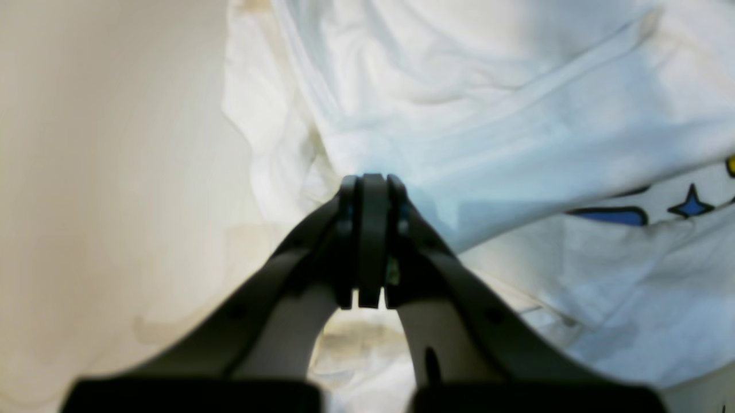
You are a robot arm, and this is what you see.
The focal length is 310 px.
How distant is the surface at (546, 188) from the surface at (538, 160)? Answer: 1.4 centimeters
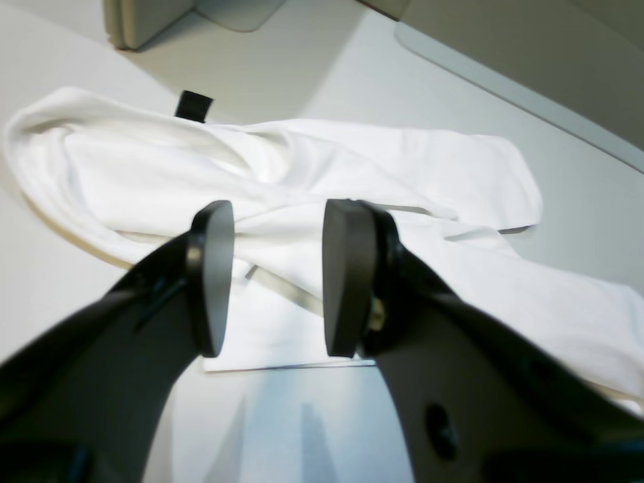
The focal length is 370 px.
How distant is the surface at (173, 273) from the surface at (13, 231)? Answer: 18.3 centimeters
